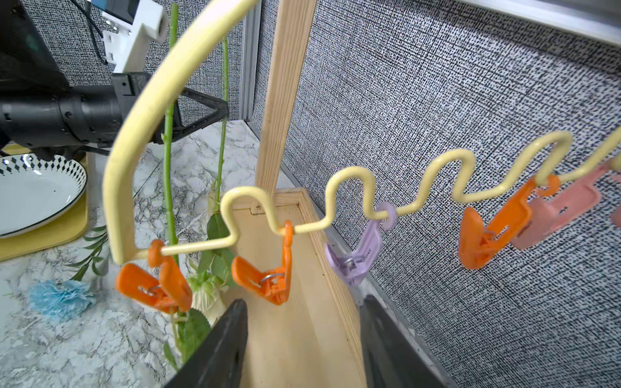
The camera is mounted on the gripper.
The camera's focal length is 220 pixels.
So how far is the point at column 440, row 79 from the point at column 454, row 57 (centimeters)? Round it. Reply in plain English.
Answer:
The vector from the point at column 440, row 79 to the point at column 454, row 57 has a length of 3 cm.
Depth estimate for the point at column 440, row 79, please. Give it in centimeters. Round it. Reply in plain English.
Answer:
The range from the camera to the point at column 440, row 79 is 32 cm.
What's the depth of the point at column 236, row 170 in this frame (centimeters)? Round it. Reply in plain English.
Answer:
The point at column 236, row 170 is at a depth of 65 cm.
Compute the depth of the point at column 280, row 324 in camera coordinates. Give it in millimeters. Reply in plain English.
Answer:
The distance from the camera to the point at column 280, row 324 is 389 mm.
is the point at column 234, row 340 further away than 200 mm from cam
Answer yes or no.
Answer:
no
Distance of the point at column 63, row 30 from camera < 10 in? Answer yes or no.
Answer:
no
